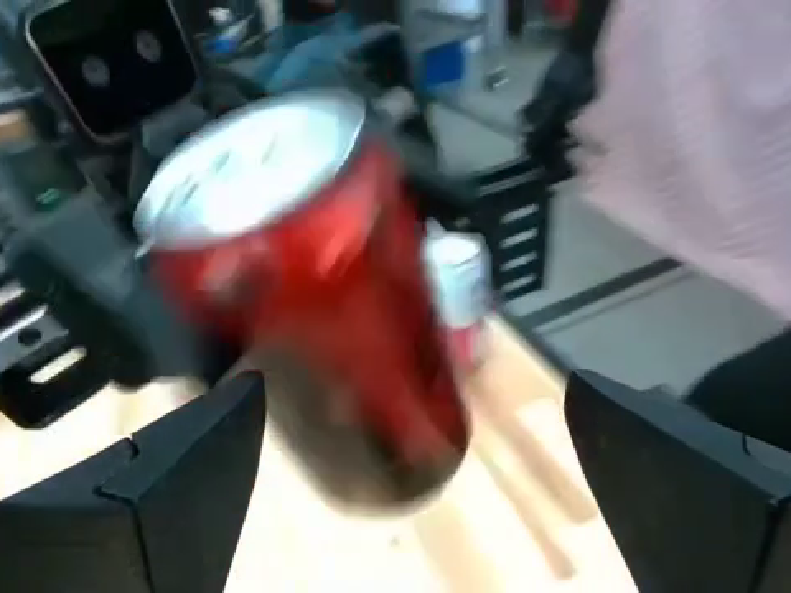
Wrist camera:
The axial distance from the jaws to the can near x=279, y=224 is 1.4cm.
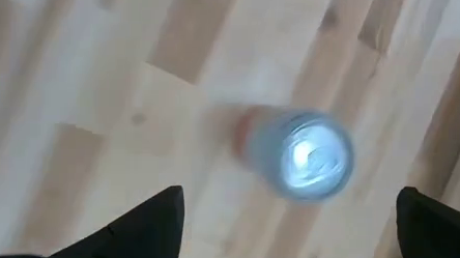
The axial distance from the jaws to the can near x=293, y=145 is 10.3cm.
